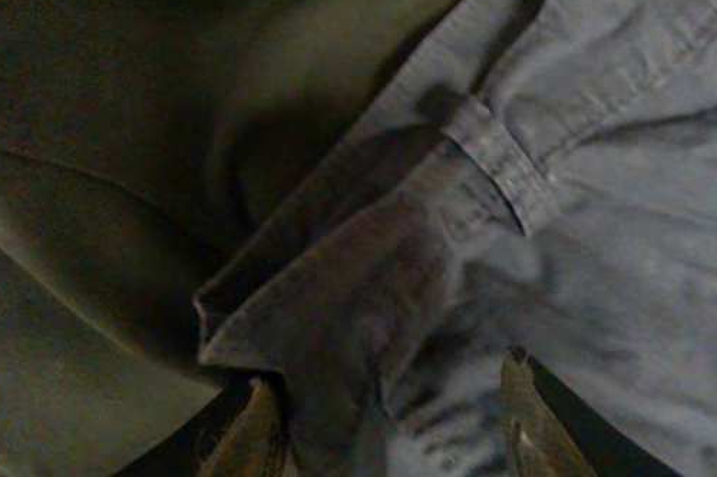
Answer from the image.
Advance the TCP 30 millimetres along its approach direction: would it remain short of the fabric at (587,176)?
Yes
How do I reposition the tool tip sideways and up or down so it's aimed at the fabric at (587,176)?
50 millimetres right / 31 millimetres up
